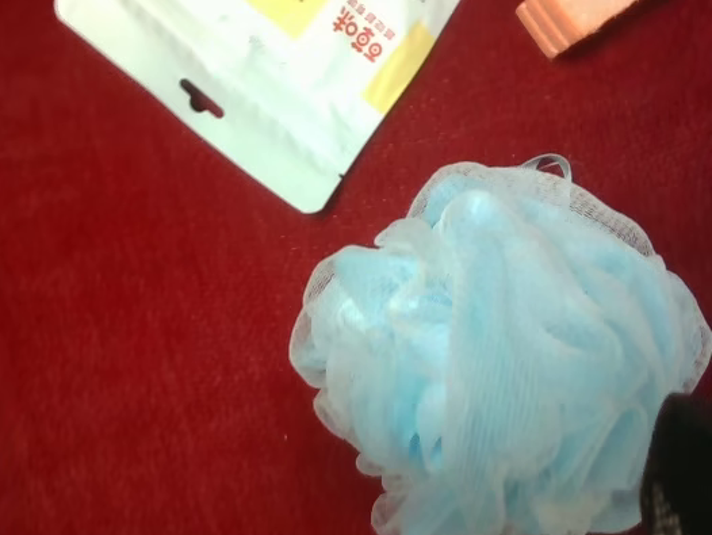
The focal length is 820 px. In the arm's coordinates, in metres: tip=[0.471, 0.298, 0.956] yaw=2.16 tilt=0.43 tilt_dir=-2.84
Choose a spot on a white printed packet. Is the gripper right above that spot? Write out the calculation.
White printed packet: at (303, 27)
Spot straight below the gripper: (223, 331)
Error right in the picture: about 0.035 m
Error up in the picture: about 0.128 m
Picture right, in the arm's axes = (cos(yaw), sin(yaw)) = (cos(2.16), sin(2.16)) = (-0.556, 0.831)
Picture up, in the arm's axes = (-sin(yaw), cos(yaw)) = (-0.831, -0.556)
Move = error right * picture right + error up * picture up = 0.035 * (-0.556, 0.831) + 0.128 * (-0.831, -0.556) = (-0.126, -0.042) m
New position = tip + move = (0.471, 0.298) + (-0.126, -0.042) = (0.345, 0.256) m
Distance to move = sqrt((-0.126)^2 + (-0.042)^2) = 0.133 m
Lined up (within 0.02 m)? 0.133 >= 0.02, so no
